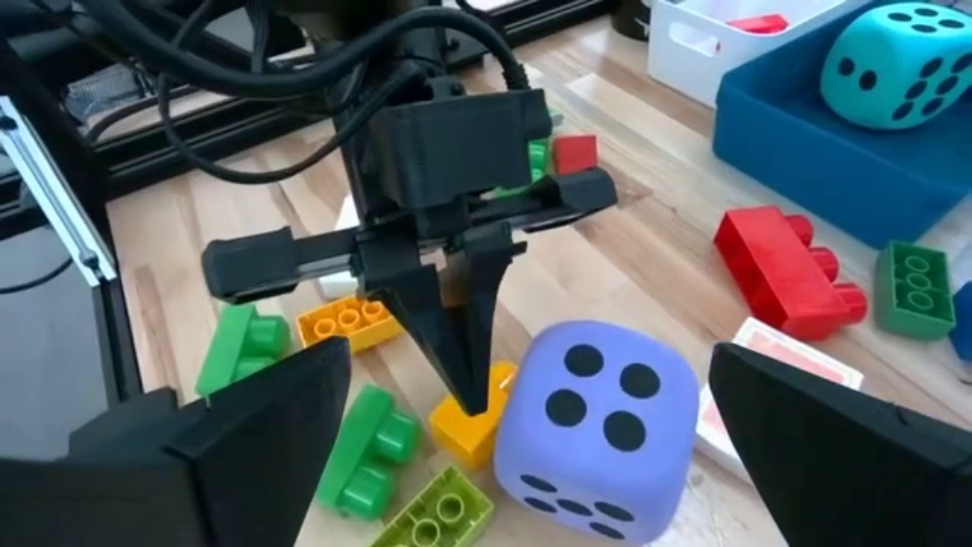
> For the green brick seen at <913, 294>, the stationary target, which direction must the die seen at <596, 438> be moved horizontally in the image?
right
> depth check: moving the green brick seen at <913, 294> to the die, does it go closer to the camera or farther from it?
closer
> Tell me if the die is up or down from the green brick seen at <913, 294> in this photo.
down
